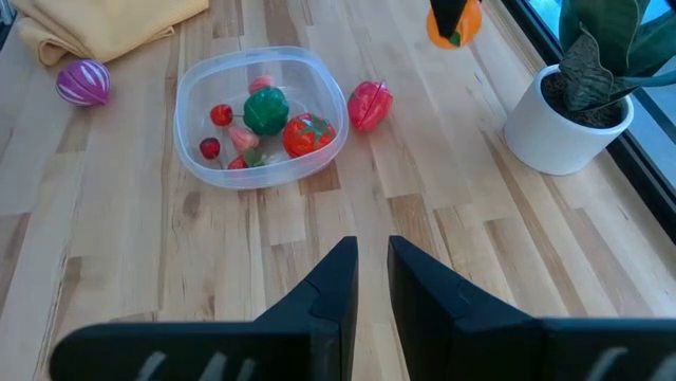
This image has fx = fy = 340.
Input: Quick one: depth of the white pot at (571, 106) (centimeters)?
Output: Roughly 33.8 centimeters
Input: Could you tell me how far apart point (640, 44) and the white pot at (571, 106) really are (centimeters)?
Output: Roughly 7.6 centimeters
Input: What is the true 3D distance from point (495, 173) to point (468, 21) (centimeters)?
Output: Roughly 16.3 centimeters
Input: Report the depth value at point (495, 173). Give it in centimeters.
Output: Roughly 38.9 centimeters
